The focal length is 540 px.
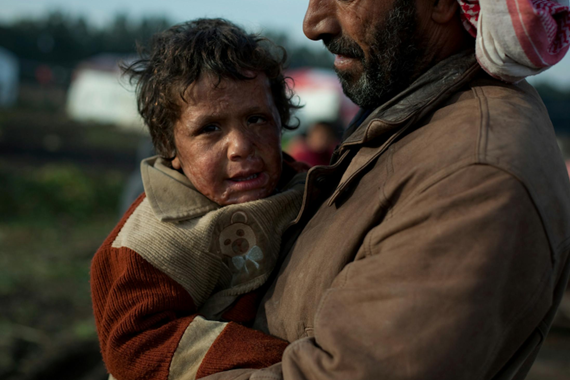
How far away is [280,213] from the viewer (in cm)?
203

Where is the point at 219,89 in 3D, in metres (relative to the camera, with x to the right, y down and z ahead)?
(-0.25, -0.38, 2.04)

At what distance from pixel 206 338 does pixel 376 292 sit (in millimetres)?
672

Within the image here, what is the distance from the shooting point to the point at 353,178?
5.50 ft

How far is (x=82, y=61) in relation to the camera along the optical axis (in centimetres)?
4654

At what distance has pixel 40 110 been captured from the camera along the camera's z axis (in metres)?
28.2

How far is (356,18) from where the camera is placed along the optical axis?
1.86 metres

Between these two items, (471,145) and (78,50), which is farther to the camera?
(78,50)

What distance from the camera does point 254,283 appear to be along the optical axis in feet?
6.26

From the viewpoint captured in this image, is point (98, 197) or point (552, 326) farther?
point (98, 197)

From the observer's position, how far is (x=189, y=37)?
2188 millimetres

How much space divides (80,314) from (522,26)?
6.37 metres

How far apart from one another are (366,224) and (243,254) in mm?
599

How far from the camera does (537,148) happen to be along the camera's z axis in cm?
137

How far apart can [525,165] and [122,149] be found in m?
18.9

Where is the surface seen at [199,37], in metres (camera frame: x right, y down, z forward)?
(-0.35, -0.62, 2.16)

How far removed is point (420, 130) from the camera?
1.58 meters

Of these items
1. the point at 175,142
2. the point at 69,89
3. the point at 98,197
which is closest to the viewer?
the point at 175,142

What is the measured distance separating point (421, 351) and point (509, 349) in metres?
0.32

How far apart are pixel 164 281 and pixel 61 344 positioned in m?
4.53

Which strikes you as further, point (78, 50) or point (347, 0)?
point (78, 50)

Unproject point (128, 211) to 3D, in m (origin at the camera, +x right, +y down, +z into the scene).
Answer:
(-0.64, 0.09, 2.18)

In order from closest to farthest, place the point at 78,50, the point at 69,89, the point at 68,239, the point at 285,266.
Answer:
the point at 285,266, the point at 68,239, the point at 69,89, the point at 78,50
